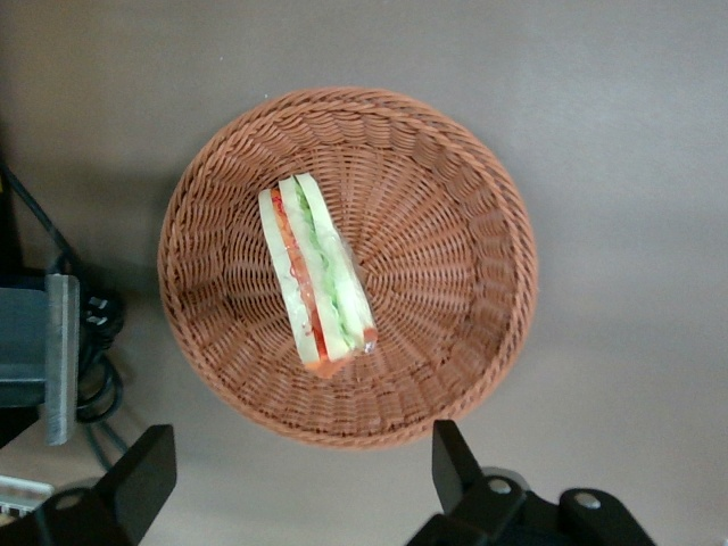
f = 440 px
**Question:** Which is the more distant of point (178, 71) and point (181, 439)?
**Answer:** point (181, 439)

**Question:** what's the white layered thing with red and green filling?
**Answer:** It's a sandwich in clear plastic wrap.

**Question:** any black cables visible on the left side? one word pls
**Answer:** Yes

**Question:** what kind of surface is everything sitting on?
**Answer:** It's a plain, smooth grey surface.

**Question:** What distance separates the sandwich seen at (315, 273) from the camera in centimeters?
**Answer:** 29.7 cm

